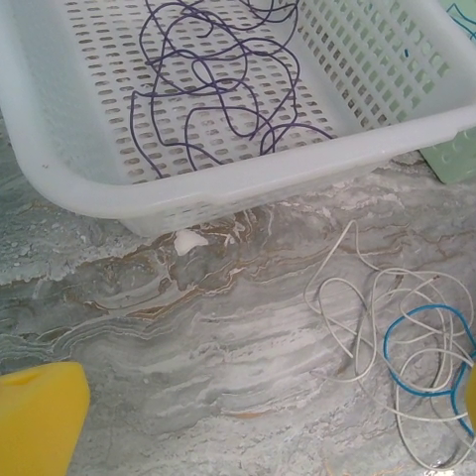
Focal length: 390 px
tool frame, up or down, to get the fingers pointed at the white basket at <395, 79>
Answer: It's up in the gripper's frame.
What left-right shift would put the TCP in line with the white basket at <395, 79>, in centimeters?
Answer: Around 8.7 cm to the right.
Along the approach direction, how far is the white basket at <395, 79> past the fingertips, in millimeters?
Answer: Approx. 239 mm.
